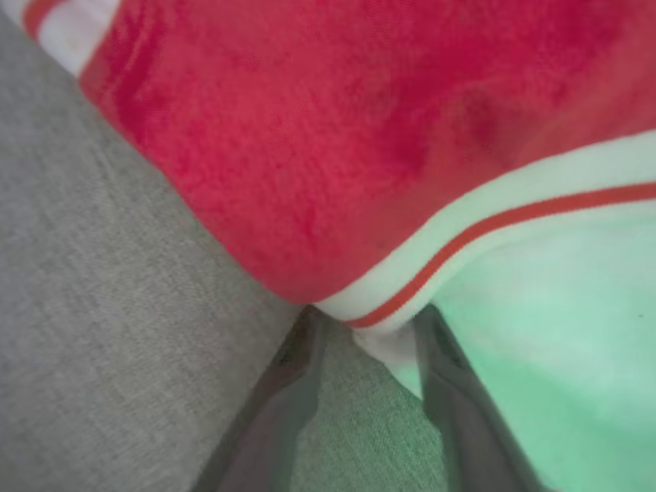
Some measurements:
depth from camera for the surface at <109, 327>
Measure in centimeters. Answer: 10.4 cm
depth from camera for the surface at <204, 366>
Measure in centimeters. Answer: 10.7 cm
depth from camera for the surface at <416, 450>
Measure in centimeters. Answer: 11.7 cm
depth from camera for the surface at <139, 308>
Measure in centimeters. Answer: 10.4 cm
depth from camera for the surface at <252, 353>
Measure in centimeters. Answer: 10.8 cm
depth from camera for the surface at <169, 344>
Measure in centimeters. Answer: 10.6 cm
